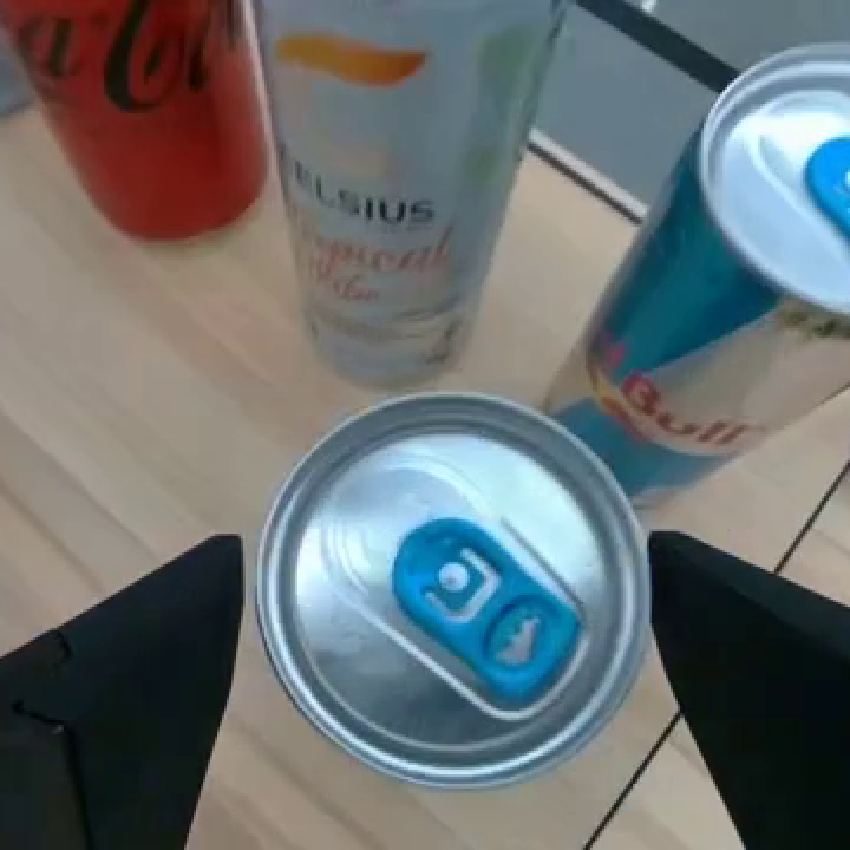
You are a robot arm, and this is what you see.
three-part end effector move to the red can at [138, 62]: 3 inches left / 3 inches up / 5 inches forward
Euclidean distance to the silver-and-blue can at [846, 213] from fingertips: 3 inches
